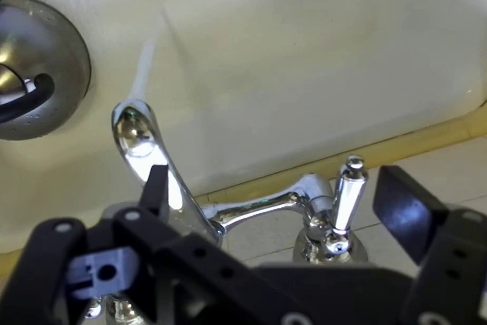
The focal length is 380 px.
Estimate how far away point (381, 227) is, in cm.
39.9
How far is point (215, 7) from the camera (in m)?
0.556
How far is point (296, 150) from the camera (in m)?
0.506
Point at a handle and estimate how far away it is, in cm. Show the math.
Pixel: (353, 175)
Edge pixels: (336, 190), (360, 199)
Span in the image = √((360 − 336)² + (199 − 190)²) = 26 px
Physical span ≈ 1.7 cm
Depth = focal length × physical span / span in the image = 380 × 1.7 / 26 = 24.8 cm
